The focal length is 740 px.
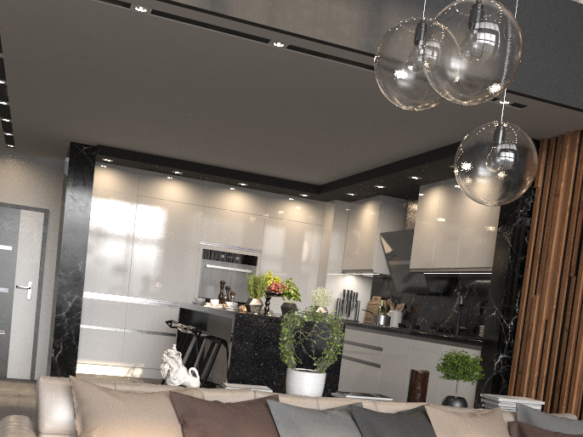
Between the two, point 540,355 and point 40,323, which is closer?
point 540,355

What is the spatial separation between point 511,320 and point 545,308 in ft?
1.14

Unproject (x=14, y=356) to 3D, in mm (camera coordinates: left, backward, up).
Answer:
(3315, -8919, -1643)

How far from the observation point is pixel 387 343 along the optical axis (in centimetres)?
704

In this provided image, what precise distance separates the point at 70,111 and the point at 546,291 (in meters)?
4.16

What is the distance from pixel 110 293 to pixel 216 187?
1.70 meters

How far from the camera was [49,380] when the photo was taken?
126 inches

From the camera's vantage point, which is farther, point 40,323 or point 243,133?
point 40,323

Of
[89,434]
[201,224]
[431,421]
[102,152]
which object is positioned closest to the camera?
[89,434]

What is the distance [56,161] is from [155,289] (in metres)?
2.08

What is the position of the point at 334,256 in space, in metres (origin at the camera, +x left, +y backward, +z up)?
(-0.51, -8.89, -0.44)

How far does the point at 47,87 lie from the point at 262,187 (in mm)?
3210

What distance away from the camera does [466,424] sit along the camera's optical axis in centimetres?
353

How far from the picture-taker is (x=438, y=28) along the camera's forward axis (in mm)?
1828

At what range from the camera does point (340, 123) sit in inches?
230

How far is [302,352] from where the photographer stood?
18.6 ft

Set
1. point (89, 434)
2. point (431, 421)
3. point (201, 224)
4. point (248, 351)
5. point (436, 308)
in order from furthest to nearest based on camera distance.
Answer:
point (201, 224), point (436, 308), point (248, 351), point (431, 421), point (89, 434)

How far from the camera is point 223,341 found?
19.2ft

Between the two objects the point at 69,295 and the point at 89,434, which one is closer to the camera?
the point at 89,434

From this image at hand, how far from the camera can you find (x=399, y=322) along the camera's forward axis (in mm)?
8032

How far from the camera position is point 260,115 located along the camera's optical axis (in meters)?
5.91

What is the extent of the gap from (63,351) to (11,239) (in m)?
1.90

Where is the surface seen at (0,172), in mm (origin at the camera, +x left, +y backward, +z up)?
(3375, -9092, 505)
